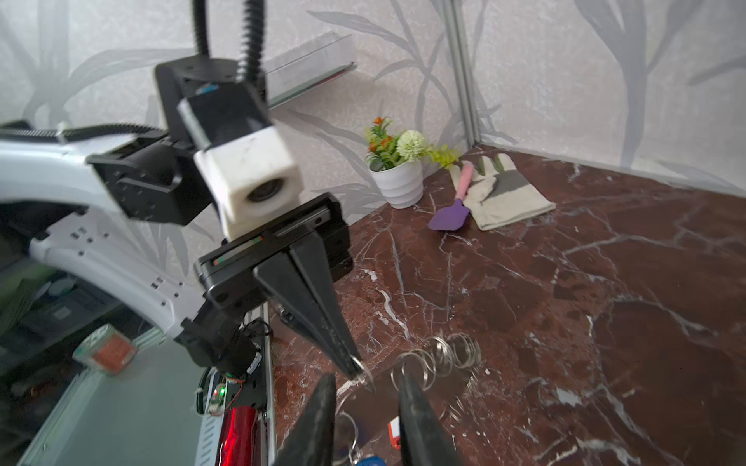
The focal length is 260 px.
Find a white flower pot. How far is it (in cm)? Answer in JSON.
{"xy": [397, 181], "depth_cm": 62.1}
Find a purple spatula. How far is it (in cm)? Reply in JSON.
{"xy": [449, 219], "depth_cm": 55.0}
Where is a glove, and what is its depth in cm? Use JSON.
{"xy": [503, 199], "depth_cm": 54.0}
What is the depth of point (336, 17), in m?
0.602
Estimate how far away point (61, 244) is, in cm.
32.0
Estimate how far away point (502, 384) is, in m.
0.309
